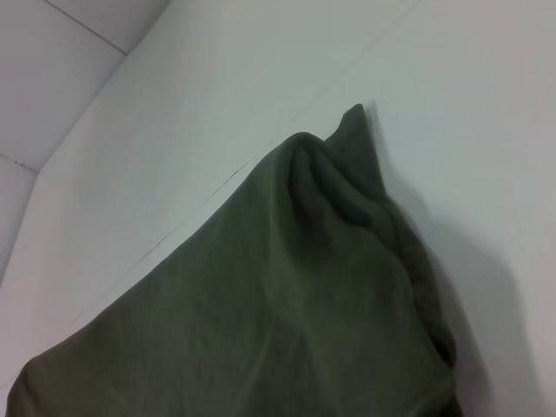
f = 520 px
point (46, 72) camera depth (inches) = 40.2
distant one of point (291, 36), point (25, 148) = point (25, 148)
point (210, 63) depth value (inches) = 25.0
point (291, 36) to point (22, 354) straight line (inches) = 21.7
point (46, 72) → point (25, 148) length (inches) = 8.7
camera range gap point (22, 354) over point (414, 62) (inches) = 14.9
